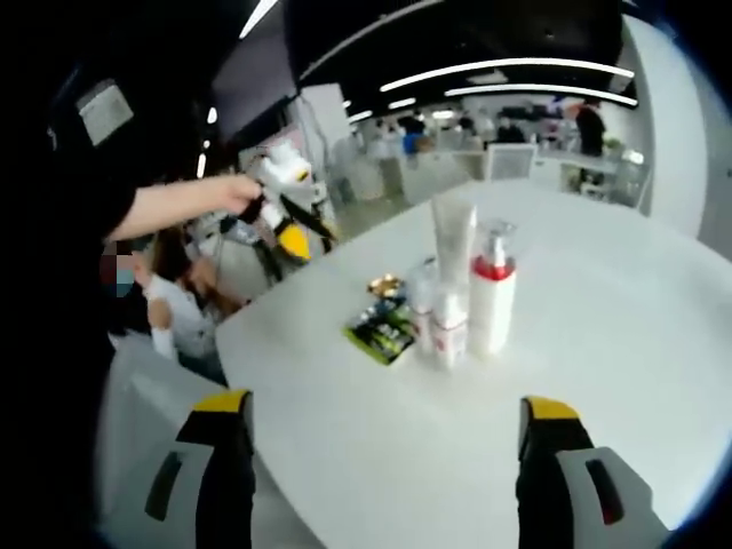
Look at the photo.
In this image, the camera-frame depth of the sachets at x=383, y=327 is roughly 359 mm.
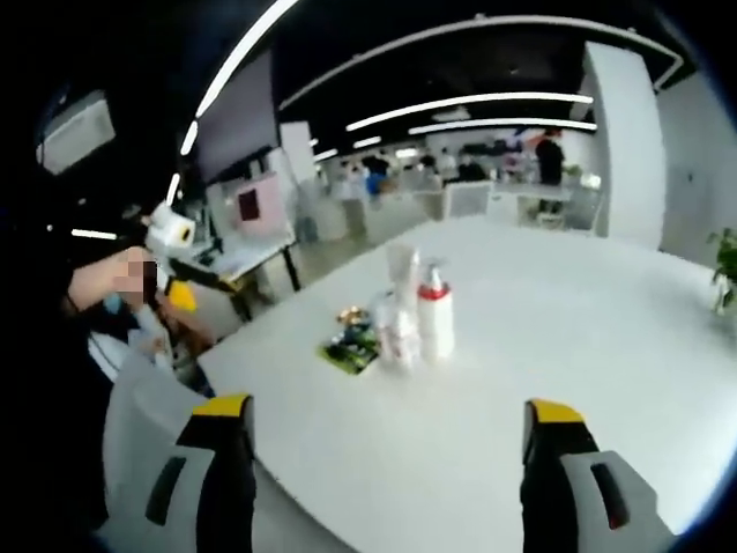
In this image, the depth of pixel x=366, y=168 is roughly 4566 mm.
